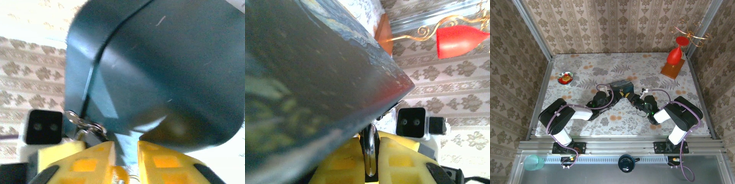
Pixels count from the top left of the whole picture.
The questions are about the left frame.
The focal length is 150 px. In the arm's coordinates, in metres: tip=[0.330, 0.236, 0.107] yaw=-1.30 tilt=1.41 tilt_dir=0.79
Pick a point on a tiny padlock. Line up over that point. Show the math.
Tiny padlock: at (91, 133)
Where the gripper would land: (235, 155)
Gap right in the picture ≈ -0.016 m
Gap up in the picture ≈ 0.014 m
Picture right, in the arm's axes = (cos(yaw), sin(yaw)) = (cos(-1.30), sin(-1.30)) = (0.267, -0.964)
Picture up, in the arm's axes = (-sin(yaw), cos(yaw)) = (0.964, 0.267)
Move = gap right × picture right + gap up × picture up = -0.016 × (0.267, -0.964) + 0.014 × (0.964, 0.267) = (0.009, 0.019) m
New position = tip + move = (0.330, 0.236) + (0.009, 0.019) = (0.339, 0.255) m
Length of the move = √(0.009² + 0.019²) = 0.021 m
Lined up before the move (within 0.02 m)? 0.021 ≥ 0.02, so no
